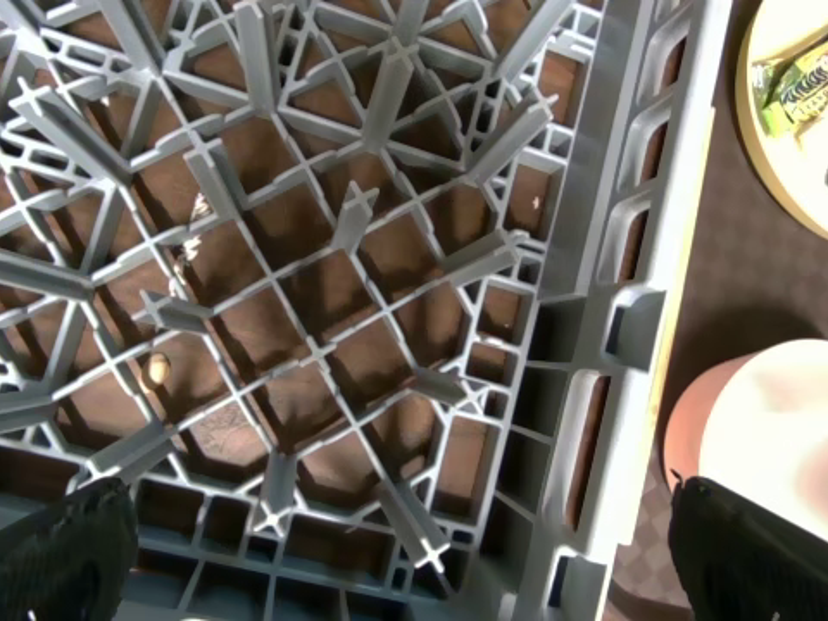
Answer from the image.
is the gripper right of the grey rack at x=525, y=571
(Y/N)
N
Along the approach vector, what's the offset from the TCP to the grey rack, in inches?
3.3 inches
